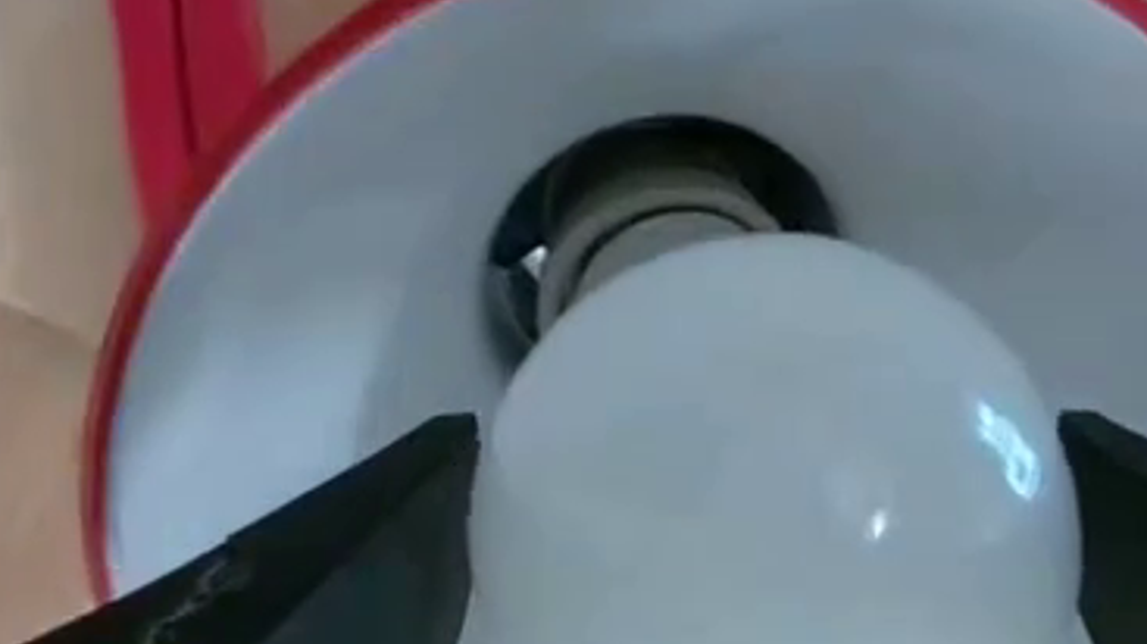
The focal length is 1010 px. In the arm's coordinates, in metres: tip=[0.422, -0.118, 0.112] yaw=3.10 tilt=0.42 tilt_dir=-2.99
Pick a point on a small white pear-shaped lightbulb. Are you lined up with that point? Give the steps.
Small white pear-shaped lightbulb: at (757, 511)
Where the gripper would land: (770, 452)
Gap right in the image ≈ -0.011 m
Gap up in the image ≈ 0.004 m
Image right, in the arm's axes = (cos(yaw), sin(yaw)) = (cos(3.10), sin(3.10)) = (-0.999, 0.042)
Image up, in the arm's axes = (-sin(yaw), cos(yaw)) = (-0.042, -0.999)
Move = gap right × image right + gap up × image up = -0.011 × (-0.999, 0.042) + 0.004 × (-0.042, -0.999) = (0.011, -0.004) m
New position = tip + move = (0.422, -0.118) + (0.011, -0.004) = (0.433, -0.122) m
Distance to move = √(0.011² + (-0.004)²) = 0.012 m
Lined up (within 0.02 m)? 0.012 < 0.02, so yes
